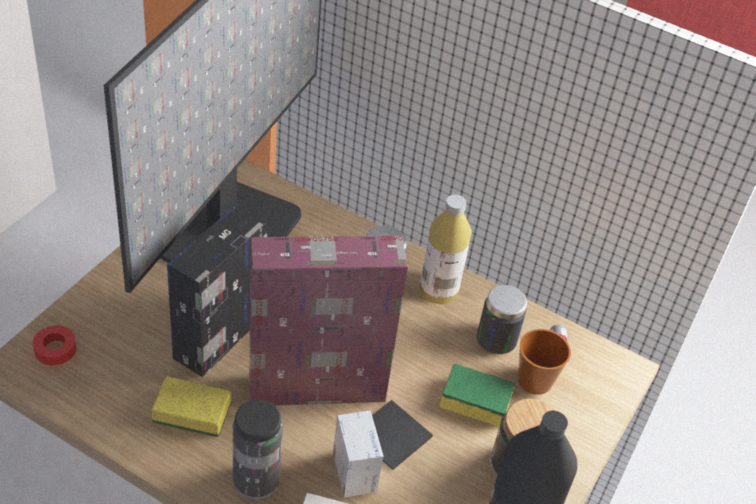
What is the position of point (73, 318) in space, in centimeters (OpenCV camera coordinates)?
(-46.8, 10.2, 169.8)

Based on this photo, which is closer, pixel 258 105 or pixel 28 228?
pixel 258 105

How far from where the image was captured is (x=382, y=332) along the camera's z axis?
4.999 ft

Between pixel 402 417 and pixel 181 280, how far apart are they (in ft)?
1.255

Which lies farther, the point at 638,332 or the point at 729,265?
the point at 729,265

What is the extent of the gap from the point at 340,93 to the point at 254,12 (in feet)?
1.373

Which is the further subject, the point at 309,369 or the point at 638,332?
the point at 638,332

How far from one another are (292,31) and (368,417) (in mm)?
646

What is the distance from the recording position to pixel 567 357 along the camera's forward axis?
1641mm

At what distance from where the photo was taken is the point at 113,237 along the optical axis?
9.259 feet

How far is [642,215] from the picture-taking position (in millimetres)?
1800

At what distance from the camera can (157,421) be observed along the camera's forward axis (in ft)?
5.168

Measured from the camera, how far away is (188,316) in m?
1.561

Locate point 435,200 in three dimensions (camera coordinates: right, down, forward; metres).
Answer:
(0.107, -0.095, 2.036)

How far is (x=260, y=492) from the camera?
4.891ft

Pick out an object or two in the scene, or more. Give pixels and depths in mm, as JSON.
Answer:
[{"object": "bottle", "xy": [446, 253], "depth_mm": 1704}]

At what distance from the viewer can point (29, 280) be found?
269.5 centimetres

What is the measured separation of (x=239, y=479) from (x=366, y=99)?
0.780 m
